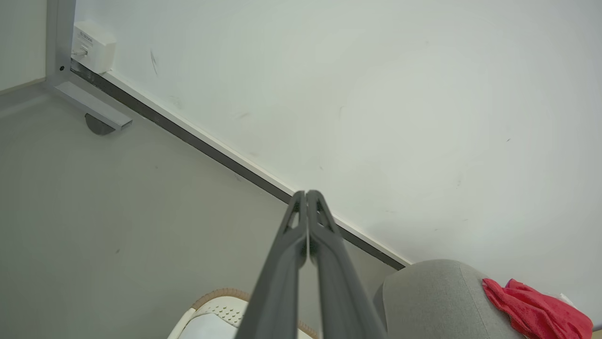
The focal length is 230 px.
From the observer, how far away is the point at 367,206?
0.783 meters

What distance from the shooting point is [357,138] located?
2.136 feet

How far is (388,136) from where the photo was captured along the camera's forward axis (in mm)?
635

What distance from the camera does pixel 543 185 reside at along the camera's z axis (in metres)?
0.653

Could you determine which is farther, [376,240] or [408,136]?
[376,240]

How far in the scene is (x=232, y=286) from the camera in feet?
1.705

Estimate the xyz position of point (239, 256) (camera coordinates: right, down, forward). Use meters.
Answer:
(-0.158, 0.224, 0.583)

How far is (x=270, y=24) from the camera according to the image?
0.525 metres

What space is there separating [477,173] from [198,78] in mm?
830

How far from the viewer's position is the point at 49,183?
17.05 inches

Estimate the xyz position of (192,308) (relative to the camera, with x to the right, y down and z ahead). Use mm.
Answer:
(-155, 200, 316)

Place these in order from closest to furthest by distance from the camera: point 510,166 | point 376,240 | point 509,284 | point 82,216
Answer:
point 82,216 < point 509,284 < point 510,166 < point 376,240

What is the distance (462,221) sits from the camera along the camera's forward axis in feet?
2.515

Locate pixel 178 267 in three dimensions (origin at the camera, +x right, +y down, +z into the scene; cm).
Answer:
(-26.4, 21.0, 48.0)

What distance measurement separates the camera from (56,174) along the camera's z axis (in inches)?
17.76

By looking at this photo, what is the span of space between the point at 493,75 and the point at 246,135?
25.23 inches

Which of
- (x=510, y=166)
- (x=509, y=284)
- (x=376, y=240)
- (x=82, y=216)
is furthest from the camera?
(x=376, y=240)

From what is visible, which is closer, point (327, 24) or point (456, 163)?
point (327, 24)

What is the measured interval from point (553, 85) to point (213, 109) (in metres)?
0.854

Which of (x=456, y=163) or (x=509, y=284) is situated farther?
(x=456, y=163)

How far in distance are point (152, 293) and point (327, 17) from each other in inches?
26.31

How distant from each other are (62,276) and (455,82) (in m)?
0.882

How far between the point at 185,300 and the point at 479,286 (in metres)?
0.653
